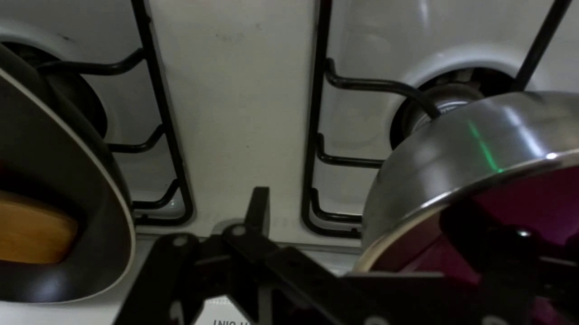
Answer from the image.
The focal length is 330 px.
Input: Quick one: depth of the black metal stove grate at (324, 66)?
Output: About 215 mm
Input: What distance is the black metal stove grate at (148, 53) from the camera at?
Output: About 216 mm
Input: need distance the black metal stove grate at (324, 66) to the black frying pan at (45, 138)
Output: About 192 mm
